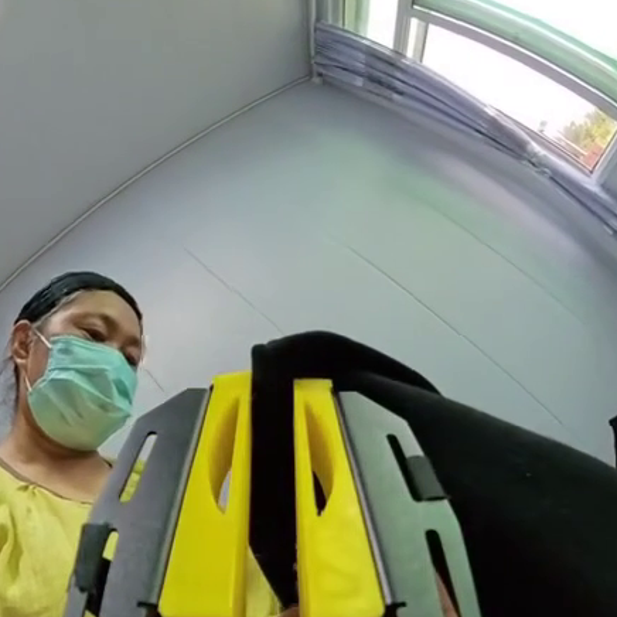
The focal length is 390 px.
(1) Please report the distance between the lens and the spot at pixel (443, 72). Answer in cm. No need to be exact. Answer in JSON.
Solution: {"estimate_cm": 316}
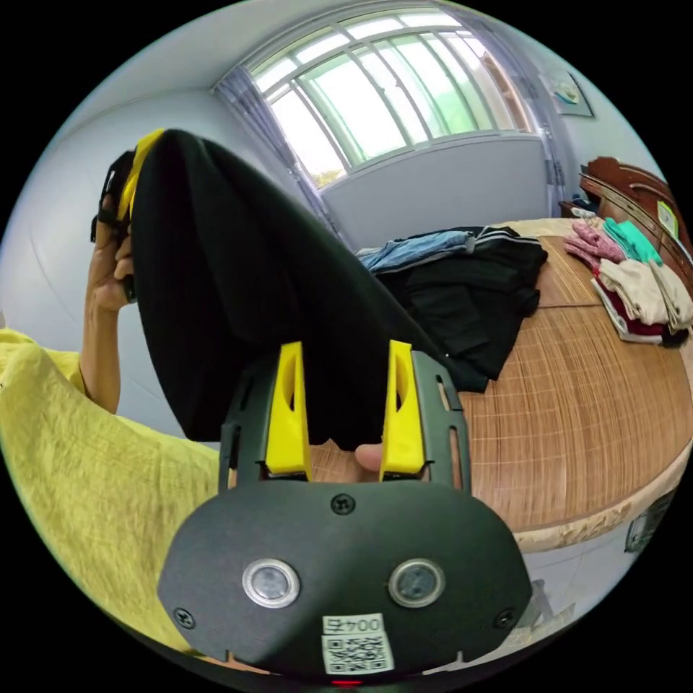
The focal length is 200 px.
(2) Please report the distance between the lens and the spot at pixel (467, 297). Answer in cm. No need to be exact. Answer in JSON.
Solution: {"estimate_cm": 74}
